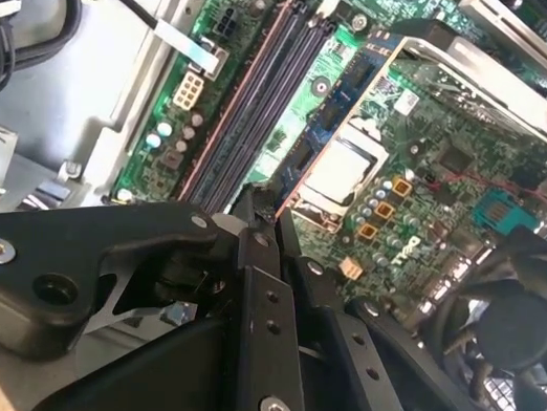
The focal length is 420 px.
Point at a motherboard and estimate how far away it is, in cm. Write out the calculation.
Location: (408, 119)
Endpoints: (195, 40), (541, 187)
Size in pixels = √((541 − 195)² + (187 − 40)²) = 376 px
Actual size ≈ 23.3 cm
Depth = focal length × actual size / size in pixels = 420 × 23.3 / 376 = 26.0 cm
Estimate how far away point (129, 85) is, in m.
0.251
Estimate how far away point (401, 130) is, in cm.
26.2
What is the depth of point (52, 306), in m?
0.066
